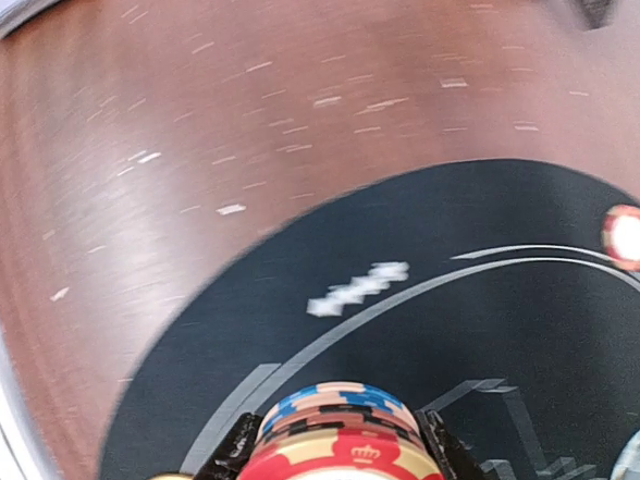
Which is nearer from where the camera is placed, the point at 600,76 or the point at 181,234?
the point at 181,234

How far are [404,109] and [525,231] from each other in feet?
0.286

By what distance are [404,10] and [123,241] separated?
0.196 m

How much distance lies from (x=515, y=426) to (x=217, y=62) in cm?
24.5

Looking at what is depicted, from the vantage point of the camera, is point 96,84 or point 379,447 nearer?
point 379,447

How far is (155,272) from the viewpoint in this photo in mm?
160

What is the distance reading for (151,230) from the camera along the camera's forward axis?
0.162m

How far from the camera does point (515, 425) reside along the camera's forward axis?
157 mm

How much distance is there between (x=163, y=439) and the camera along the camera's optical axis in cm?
15.0

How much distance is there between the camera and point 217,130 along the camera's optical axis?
16.9 centimetres

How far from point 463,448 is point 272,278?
0.362 ft

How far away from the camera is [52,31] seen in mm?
172

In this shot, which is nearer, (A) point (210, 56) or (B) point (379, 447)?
(B) point (379, 447)

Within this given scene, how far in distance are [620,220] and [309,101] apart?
0.195m

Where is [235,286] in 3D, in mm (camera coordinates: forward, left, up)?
(160, 37, -21)

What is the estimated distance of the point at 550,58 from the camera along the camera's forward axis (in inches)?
7.22

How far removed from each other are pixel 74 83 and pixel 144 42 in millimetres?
48

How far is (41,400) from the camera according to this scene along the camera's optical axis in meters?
0.150

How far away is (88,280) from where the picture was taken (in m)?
0.158

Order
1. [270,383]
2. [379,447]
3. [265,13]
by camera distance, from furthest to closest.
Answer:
[265,13], [270,383], [379,447]

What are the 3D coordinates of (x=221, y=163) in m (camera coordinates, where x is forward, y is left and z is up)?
(0.167, 0.046, 0.035)

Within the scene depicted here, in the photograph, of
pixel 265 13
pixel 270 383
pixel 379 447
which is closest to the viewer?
pixel 379 447

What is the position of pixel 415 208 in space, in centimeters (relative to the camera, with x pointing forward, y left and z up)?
(16.7, -4.4, 1.5)
